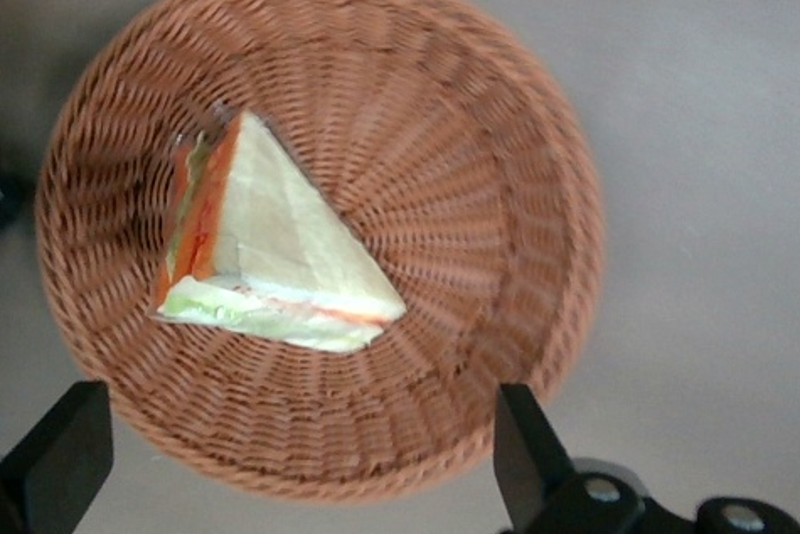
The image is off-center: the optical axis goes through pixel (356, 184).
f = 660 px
[request] How is the sandwich positioned relative to the gripper's fingertips? Answer with x, y, z in metres, where the camera axes are x right, y down, z forward.
[reply] -0.026, -0.024, 0.129
